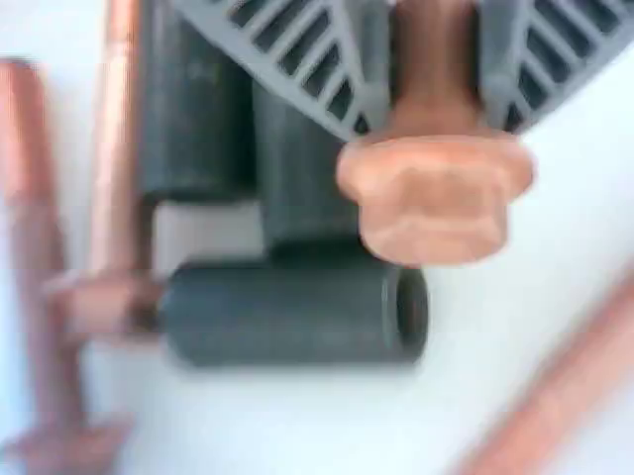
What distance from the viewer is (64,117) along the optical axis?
14.2cm

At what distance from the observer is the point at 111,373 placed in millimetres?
141

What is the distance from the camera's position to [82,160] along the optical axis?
144 millimetres

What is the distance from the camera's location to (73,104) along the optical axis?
0.142 meters

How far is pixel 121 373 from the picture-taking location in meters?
0.142

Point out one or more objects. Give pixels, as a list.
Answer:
- bolt [437, 192]
